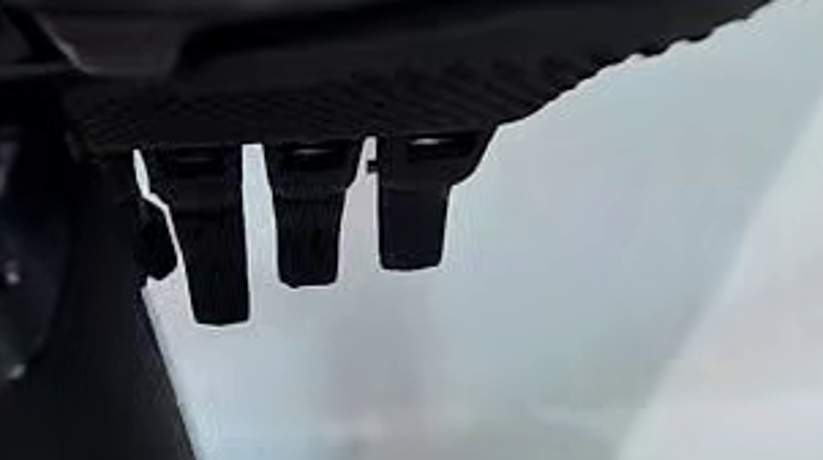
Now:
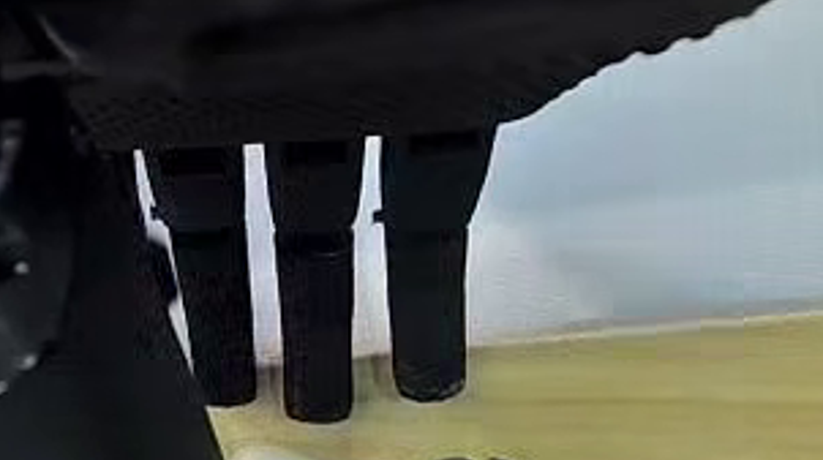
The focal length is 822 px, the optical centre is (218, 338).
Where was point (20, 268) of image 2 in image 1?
on the gripper
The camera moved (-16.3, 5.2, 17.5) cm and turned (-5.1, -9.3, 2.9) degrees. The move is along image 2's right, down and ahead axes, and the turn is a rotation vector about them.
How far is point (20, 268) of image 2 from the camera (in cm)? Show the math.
In image 1: it moves with the camera, so can't triangulate
Depth by eye ~ 5.7 cm
